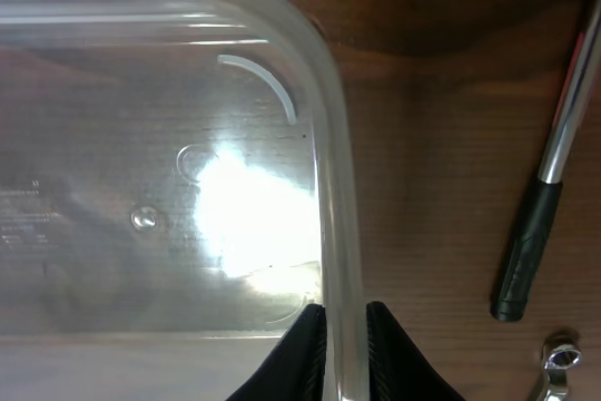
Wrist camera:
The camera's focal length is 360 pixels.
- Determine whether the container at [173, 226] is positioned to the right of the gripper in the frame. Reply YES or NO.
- NO
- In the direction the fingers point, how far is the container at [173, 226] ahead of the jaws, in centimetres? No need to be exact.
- 8cm
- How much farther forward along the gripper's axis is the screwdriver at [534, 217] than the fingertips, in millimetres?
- 73mm
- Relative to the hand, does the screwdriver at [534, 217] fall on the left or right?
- right
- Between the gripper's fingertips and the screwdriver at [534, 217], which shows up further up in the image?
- the screwdriver at [534, 217]
